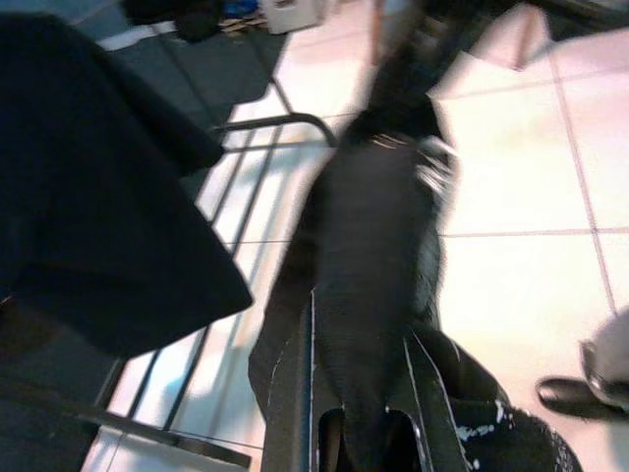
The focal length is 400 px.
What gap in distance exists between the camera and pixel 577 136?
1040 millimetres

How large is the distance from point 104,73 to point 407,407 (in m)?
0.627

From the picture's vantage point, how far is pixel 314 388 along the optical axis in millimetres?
70

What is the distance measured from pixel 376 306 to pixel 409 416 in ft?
0.070

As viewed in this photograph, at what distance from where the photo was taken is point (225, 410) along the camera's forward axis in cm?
95.5

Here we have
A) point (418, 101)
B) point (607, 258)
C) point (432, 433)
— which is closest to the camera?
point (432, 433)

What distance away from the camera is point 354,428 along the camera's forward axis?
67 mm

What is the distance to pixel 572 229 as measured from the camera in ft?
2.995

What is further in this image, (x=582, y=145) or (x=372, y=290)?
(x=582, y=145)

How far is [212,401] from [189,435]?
9.0cm

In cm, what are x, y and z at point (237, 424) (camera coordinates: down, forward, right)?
(44.5, 92.5, -18.6)

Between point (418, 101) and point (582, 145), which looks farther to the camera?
point (582, 145)

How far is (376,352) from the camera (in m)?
0.073

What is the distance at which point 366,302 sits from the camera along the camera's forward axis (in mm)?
81

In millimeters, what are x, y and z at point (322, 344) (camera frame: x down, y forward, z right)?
(22, 78, 1)

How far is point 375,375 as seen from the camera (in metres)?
0.071

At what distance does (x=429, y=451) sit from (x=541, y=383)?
2.762 ft

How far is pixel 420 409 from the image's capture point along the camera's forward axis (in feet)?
0.215

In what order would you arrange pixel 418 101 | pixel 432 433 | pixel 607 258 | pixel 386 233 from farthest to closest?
pixel 607 258
pixel 418 101
pixel 386 233
pixel 432 433

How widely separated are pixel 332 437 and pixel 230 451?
875 millimetres

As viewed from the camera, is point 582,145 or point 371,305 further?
point 582,145

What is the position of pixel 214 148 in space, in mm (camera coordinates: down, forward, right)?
(-151, 705, -182)
